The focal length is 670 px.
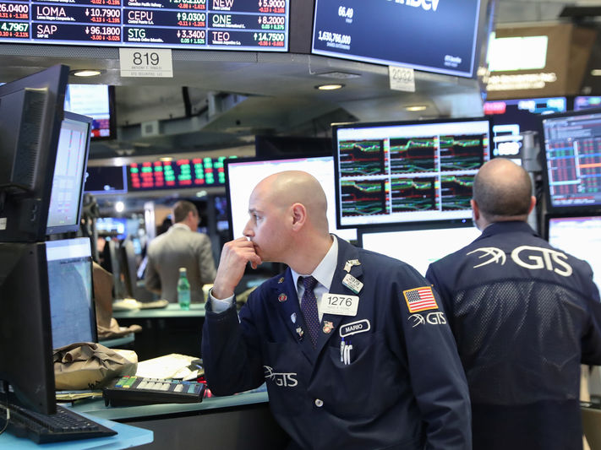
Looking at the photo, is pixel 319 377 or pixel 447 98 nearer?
pixel 319 377

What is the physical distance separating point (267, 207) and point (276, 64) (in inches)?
54.0

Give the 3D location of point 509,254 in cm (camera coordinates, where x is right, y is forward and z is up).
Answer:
(66, 211, -9)

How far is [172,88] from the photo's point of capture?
7088 mm

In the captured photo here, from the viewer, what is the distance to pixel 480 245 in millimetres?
2200

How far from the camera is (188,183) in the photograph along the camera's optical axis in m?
7.77

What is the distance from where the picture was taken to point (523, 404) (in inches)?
80.0

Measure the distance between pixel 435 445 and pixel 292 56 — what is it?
195 centimetres

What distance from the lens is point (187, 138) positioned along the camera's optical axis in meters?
7.86

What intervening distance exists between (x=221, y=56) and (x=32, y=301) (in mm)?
1747

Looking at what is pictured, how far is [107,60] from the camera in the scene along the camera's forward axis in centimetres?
263

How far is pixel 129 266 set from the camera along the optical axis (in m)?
5.56

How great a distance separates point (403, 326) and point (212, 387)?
0.58 meters

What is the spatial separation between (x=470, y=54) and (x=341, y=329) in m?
2.56

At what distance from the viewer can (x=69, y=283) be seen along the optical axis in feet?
8.18

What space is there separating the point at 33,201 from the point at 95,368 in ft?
2.51

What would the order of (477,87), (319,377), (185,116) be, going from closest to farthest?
(319,377)
(477,87)
(185,116)

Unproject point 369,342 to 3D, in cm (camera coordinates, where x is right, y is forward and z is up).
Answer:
(18, 175, -31)

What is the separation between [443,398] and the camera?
5.40 feet

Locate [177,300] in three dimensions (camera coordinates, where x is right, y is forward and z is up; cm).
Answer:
(-103, 564, -63)

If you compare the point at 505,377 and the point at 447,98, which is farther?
the point at 447,98

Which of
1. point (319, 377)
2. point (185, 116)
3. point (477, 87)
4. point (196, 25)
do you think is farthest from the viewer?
point (185, 116)

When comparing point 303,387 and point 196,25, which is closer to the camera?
point 303,387
